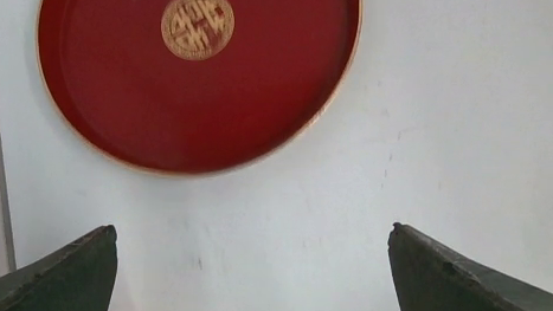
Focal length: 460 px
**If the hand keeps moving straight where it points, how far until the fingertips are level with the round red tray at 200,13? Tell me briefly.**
Something like 12.7 in.

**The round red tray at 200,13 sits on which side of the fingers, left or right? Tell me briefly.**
Looks like left.

